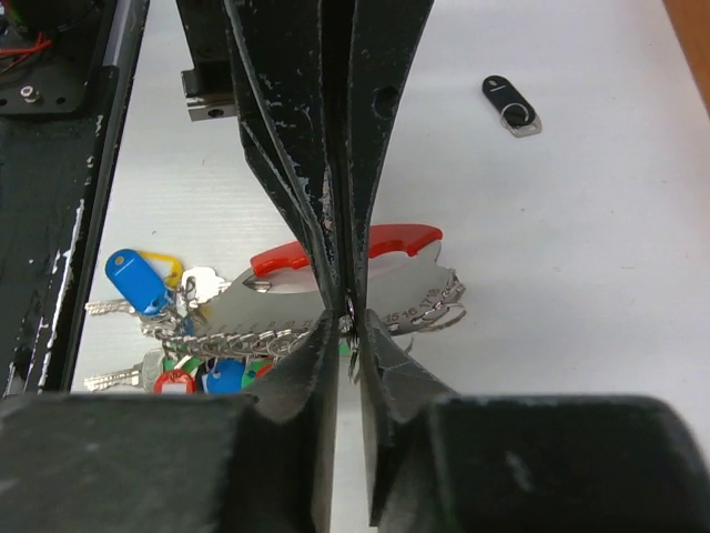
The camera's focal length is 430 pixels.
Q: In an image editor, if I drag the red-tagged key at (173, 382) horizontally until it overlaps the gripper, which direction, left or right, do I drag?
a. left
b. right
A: b
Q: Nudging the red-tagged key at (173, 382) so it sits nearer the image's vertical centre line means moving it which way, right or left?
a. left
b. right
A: b
